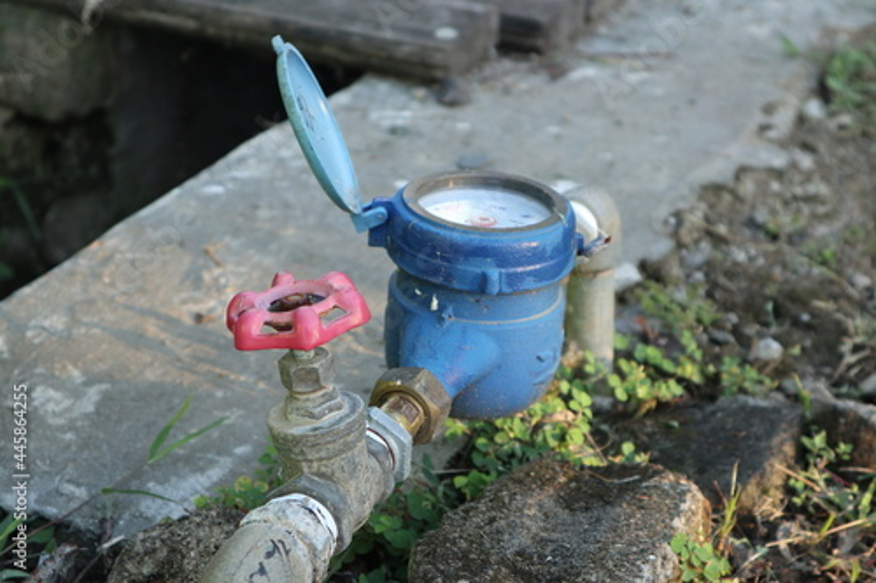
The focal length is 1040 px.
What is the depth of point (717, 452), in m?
1.949
